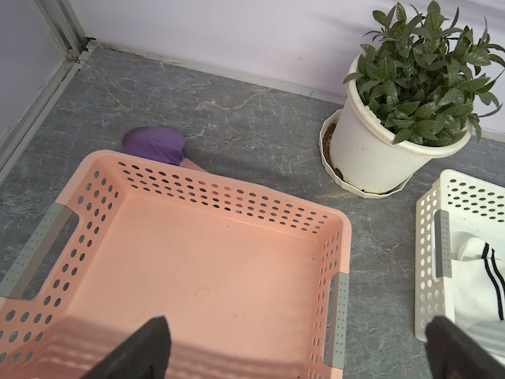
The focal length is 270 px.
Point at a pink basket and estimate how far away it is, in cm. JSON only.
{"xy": [198, 277], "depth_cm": 32.4}
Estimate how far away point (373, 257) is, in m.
0.383
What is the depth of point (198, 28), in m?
0.449
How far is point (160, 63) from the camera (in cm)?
46.8
